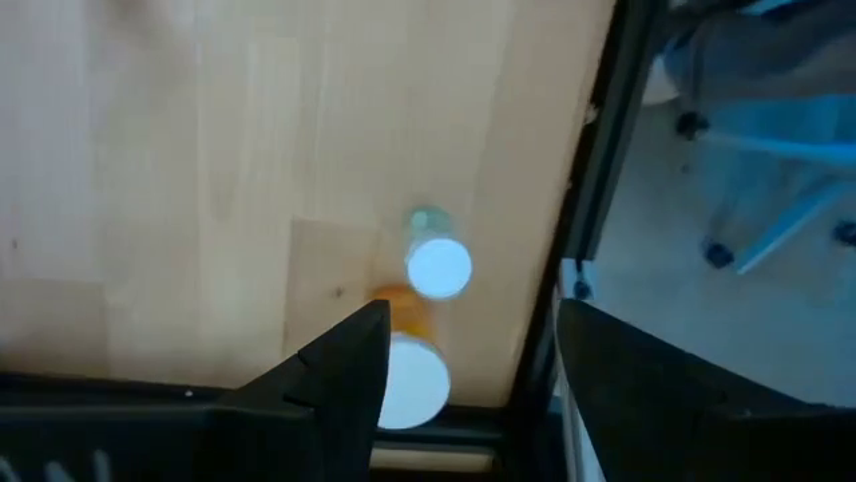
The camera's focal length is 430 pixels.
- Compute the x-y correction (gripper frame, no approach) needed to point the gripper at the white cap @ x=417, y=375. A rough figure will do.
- 0.02 m left, 0.06 m down.
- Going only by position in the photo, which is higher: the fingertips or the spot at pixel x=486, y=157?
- The spot at pixel x=486, y=157.
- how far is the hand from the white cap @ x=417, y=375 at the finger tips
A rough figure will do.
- 0.09 m.
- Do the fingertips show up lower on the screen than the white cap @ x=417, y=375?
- No.
